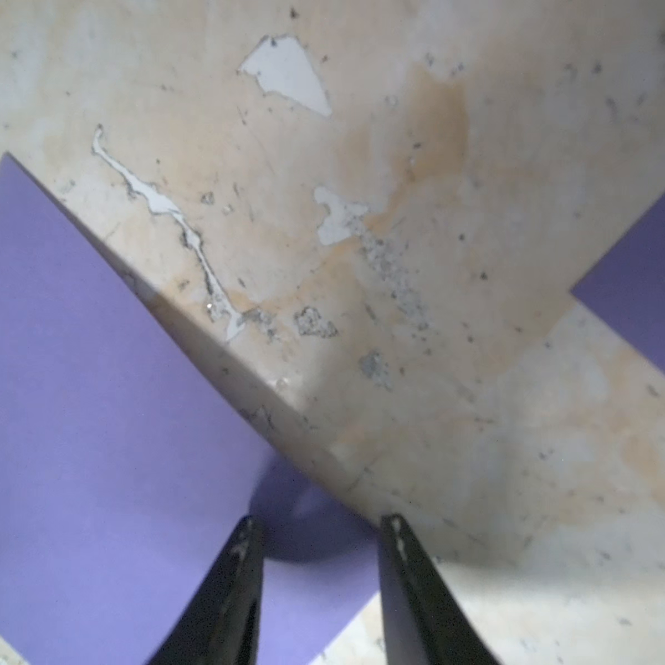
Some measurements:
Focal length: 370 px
### depth from camera for the purple paper at [73, 472]
Use millimetres. No need to be exact. Leave out the unit.
115

### side-to-side offset of the purple paper at [73, 472] from fingertips
Use millimetres. No need to be exact. Leave out the unit. Positive means left.
+74

